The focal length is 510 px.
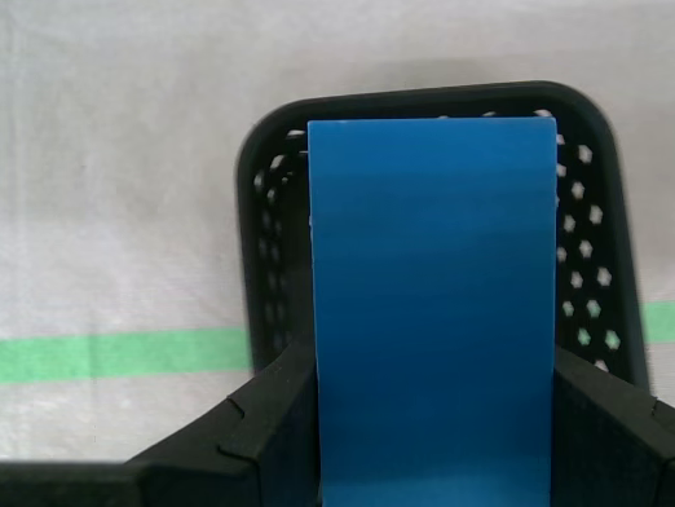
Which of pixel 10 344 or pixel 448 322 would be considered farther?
pixel 10 344

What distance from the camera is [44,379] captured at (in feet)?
0.74

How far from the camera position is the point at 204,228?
233 millimetres

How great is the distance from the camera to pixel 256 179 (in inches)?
7.15

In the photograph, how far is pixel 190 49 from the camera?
24.1cm

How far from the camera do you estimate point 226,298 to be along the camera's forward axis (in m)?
0.23

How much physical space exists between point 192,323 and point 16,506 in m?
0.20

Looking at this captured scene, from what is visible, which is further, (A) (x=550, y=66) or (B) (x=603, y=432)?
(A) (x=550, y=66)

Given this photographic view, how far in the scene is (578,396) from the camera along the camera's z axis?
7.3 centimetres

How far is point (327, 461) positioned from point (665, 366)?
0.676 feet

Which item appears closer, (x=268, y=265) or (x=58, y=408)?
(x=268, y=265)

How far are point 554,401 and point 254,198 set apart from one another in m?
0.13

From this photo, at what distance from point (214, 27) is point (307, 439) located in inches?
8.58

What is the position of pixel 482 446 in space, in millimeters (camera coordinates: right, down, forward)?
(24, 32, 81)

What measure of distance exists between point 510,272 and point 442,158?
2.1 cm

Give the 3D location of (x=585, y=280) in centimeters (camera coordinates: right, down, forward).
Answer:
(9.8, 1.0, 19.4)

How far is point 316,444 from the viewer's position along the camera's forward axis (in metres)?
0.08

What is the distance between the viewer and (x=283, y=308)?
206 mm

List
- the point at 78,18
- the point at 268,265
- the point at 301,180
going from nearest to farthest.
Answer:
the point at 268,265 < the point at 301,180 < the point at 78,18

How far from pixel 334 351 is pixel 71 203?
197mm

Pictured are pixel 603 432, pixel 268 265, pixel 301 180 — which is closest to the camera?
pixel 603 432

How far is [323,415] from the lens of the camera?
3.28 inches

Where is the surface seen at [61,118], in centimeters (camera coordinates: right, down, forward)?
(-12.4, -6.1, 23.9)
